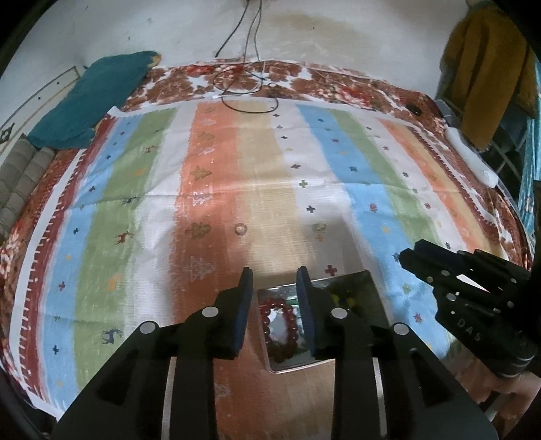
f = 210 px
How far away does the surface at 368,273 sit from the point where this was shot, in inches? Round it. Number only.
9
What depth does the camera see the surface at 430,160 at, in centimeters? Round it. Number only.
58
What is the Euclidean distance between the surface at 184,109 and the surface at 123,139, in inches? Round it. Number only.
8
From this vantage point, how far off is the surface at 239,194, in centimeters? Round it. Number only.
36
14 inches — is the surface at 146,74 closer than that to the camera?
No.
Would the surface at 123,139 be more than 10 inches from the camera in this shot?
Yes.
